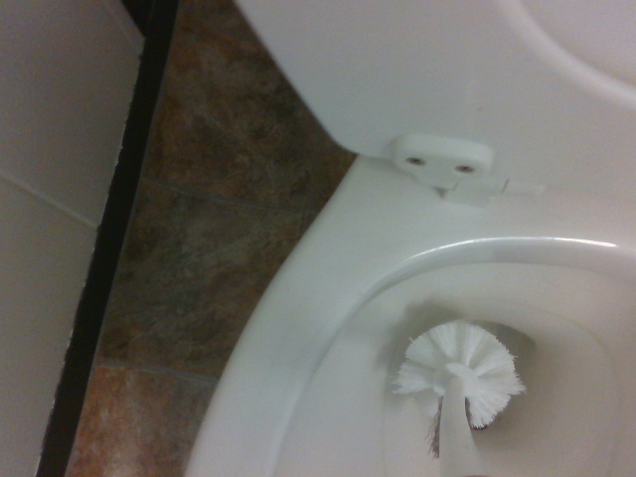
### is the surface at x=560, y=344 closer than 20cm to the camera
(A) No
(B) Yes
(A) No

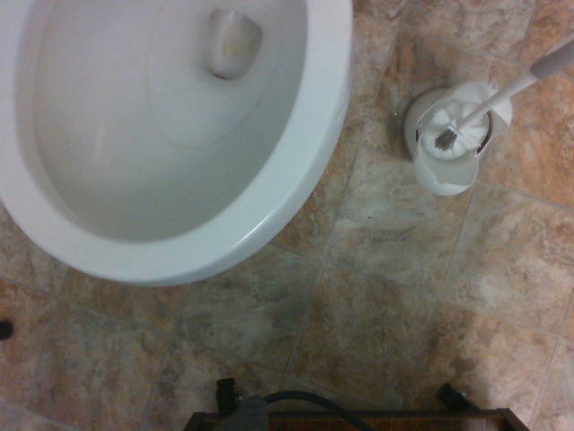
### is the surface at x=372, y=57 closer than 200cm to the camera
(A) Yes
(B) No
(A) Yes

